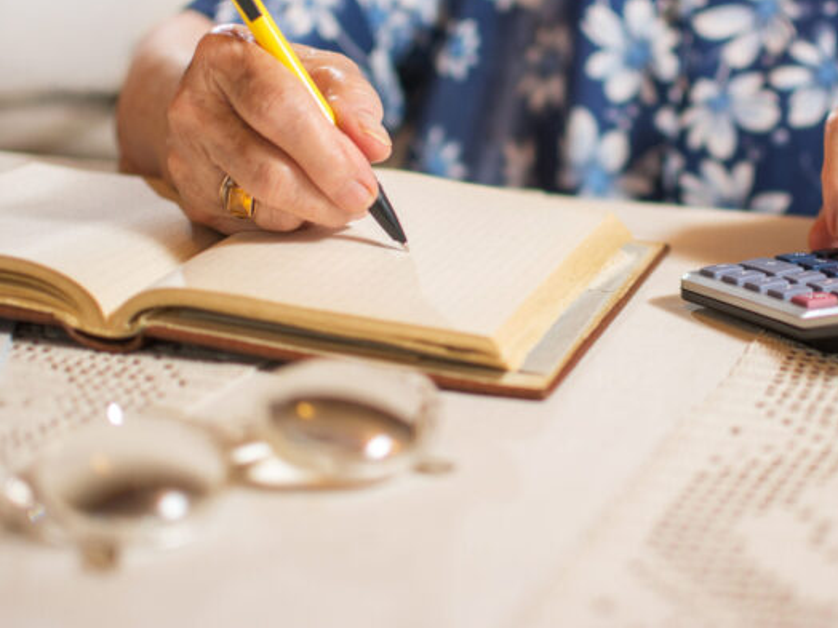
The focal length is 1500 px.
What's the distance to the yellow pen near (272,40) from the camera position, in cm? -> 54.0 centimeters
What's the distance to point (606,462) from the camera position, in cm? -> 42.0 centimeters
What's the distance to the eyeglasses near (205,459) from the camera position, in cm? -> 40.2 centimeters
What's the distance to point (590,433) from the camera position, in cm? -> 43.4 centimeters
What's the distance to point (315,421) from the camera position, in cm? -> 41.8 centimeters
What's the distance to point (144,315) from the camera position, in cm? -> 48.4 centimeters
